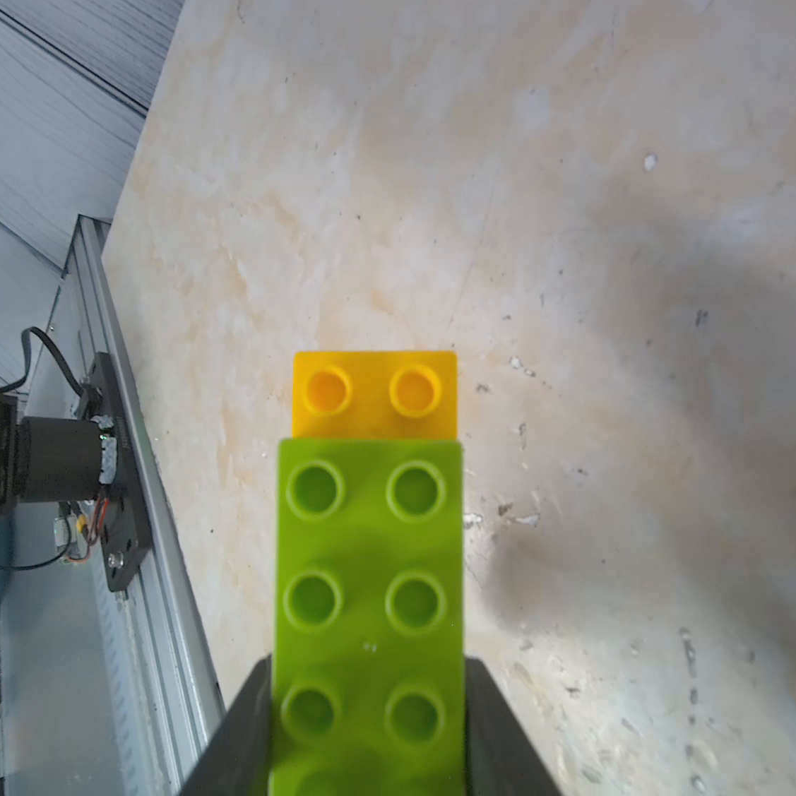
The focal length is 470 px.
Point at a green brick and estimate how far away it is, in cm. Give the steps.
Location: (370, 703)
Edge pixels: (276, 617), (462, 617)
Apparent span = 462 − 276 = 186 px
Actual span ≈ 2.6 cm
Distance = focal length × actual span ÷ apparent span = 470 × 2.6 ÷ 186 = 6.6 cm
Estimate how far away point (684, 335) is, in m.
0.12
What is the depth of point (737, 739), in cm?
11.0
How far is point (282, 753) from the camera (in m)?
0.07
